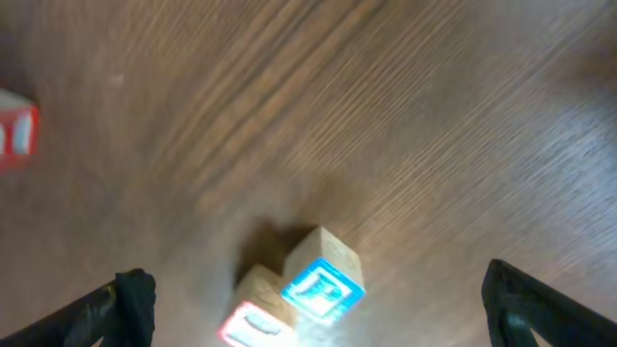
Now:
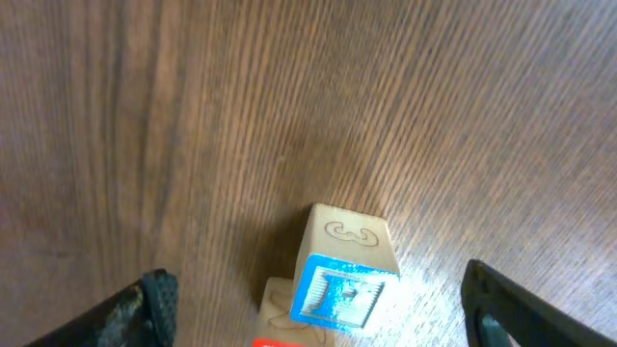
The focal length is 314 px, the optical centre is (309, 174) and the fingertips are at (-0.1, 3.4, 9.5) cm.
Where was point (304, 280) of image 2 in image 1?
[304, 273]
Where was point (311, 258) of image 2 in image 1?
[317, 260]
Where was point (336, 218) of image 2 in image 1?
[333, 241]
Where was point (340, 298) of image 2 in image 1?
[321, 294]
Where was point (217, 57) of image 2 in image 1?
[312, 112]
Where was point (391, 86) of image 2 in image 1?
[402, 177]
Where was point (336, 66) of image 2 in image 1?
[378, 153]
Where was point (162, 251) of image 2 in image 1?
[191, 214]
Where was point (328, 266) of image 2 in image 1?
[325, 269]
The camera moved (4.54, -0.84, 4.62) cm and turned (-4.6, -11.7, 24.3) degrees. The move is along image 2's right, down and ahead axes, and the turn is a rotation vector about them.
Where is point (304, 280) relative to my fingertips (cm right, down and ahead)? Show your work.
Match in image 1: (304, 273)
Lens distortion: small
With the camera's turn undone = (304, 273) rotated by (4.6, 11.7, -24.3) degrees = (403, 229)
Disparity in x = 403 - 304 = 99 px
Pixels from centre = 403 - 309 = 94 px
Depth = (focal length * move right - pixels from centre * move ahead) / disparity = (314 * 4.54 - 94 * 4.62) / 99 = (1425.56 - 434.28) / 99 = 991.28 / 99 = 10.0 cm
Right of the camera = (x - centre x) * depth / focal length = (304 - 309) * 10.0 / 314 = -0.2 cm
Down from the camera = (y - centre y) * depth / focal length = (280 - 174) * 10.0 / 314 = 3.4 cm
From the fingertips = (right, down, depth) - fingertips = (-0.2, 3.4, 10.0) - (-0.1, 3.4, 9.5) = (-0.1, 0.0, 0.5) cm
Is that point where the fingertips would close? yes
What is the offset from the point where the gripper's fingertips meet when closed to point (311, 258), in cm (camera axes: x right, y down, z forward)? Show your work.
Match in image 1: (317, 260)
Lens distortion: small
With the camera's turn undone = (317, 260) rotated by (4.6, 11.7, -24.3) degrees = (410, 212)
Disparity in x = 410 - 311 = 99 px
Pixels from centre = 410 - 309 = 101 px
Depth = (focal length * move right - pixels from centre * move ahead) / disparity = (314 * 4.54 - 101 * 4.62) / 99 = (1425.56 - 466.62) / 99 = 958.94 / 99 = 9.7 cm
Right of the camera = (x - centre x) * depth / focal length = (311 - 309) * 9.7 / 314 = 0.1 cm
Down from the camera = (y - centre y) * depth / focal length = (258 - 174) * 9.7 / 314 = 2.6 cm
From the fingertips = (right, down, depth) - fingertips = (0.1, 2.6, 9.7) - (-0.1, 3.4, 9.5) = (0.2, -0.8, 0.2) cm
Is that point where the fingertips would close? maybe
